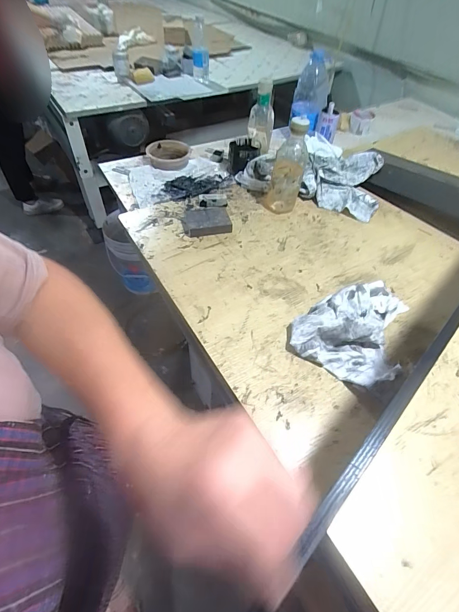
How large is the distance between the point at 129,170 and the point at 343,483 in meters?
0.971

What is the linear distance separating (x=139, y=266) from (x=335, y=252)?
1.153 meters

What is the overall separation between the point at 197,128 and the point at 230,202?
1278mm

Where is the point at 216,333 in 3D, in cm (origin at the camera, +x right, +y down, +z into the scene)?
(-2.3, 5.0, 58.7)

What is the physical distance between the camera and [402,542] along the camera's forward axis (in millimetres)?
404

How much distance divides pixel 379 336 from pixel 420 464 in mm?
201

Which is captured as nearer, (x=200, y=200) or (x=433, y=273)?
(x=433, y=273)

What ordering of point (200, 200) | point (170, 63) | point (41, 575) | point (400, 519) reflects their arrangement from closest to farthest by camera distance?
point (41, 575) → point (400, 519) → point (200, 200) → point (170, 63)

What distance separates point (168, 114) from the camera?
1.539 meters

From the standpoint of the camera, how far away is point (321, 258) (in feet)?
2.376

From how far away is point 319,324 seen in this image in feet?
1.834

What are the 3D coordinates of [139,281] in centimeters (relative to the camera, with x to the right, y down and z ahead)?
(-48.9, -13.3, 178.0)

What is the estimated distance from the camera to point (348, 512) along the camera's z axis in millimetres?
417

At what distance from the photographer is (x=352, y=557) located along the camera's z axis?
39.0cm

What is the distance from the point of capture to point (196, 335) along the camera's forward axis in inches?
23.10

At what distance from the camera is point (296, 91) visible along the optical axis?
105.7 centimetres

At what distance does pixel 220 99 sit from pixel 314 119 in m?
0.565

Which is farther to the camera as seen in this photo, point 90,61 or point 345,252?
point 90,61

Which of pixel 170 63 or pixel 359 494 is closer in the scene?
pixel 359 494

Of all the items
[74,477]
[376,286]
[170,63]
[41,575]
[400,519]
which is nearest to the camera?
[41,575]

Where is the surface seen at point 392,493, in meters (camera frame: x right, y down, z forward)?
(0.218, 0.251, 0.437)

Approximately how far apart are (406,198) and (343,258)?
0.336m

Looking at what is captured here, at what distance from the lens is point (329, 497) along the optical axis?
0.780 feet
